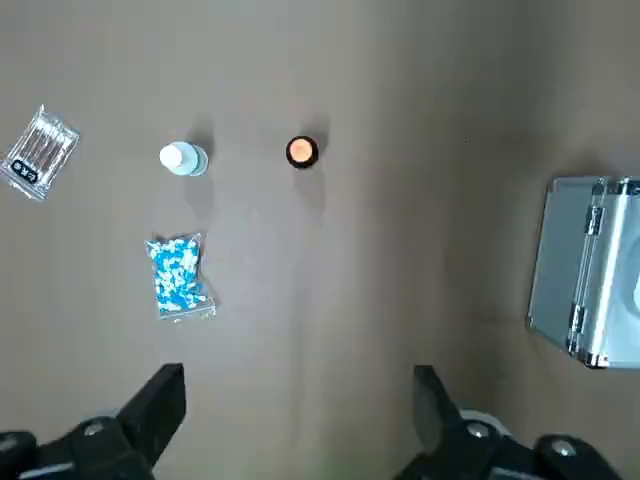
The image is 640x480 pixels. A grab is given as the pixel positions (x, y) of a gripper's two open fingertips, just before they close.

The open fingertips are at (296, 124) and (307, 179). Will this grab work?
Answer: Yes

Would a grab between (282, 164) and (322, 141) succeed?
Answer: Yes

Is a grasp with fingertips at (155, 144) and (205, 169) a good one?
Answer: Yes

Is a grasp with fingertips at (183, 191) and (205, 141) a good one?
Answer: No

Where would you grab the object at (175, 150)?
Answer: [[170, 181], [187, 135]]

